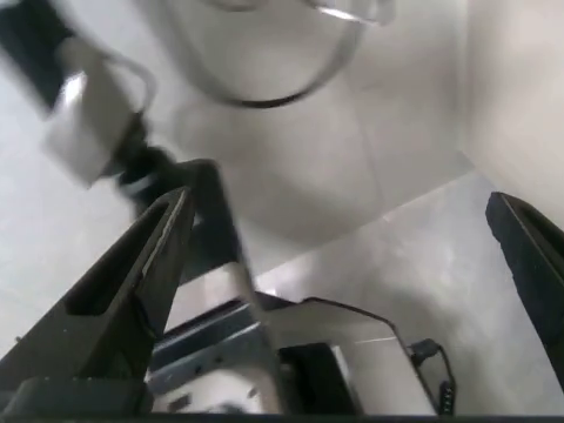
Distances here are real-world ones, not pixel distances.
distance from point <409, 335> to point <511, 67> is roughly fifty-three centimetres
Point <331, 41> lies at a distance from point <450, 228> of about forty-seven centimetres.
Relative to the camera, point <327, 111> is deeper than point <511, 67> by twenty-one centimetres.
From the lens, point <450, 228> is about eighty-two centimetres away.
